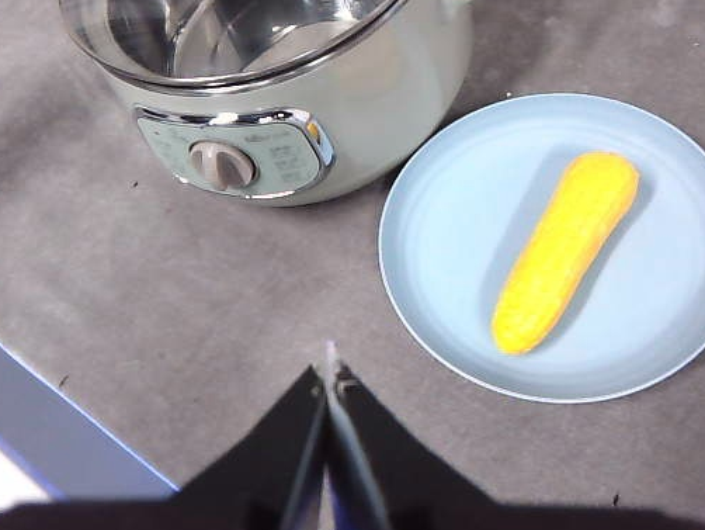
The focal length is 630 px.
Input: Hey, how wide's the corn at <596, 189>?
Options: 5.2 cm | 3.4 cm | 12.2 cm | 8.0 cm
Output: 3.4 cm
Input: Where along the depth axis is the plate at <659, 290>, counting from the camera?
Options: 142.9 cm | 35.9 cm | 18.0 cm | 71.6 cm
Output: 35.9 cm
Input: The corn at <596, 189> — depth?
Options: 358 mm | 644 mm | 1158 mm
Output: 358 mm
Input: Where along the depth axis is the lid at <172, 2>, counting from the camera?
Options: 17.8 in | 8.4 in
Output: 17.8 in
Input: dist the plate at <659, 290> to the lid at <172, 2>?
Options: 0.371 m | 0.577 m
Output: 0.371 m
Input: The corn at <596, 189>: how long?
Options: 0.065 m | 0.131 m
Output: 0.131 m
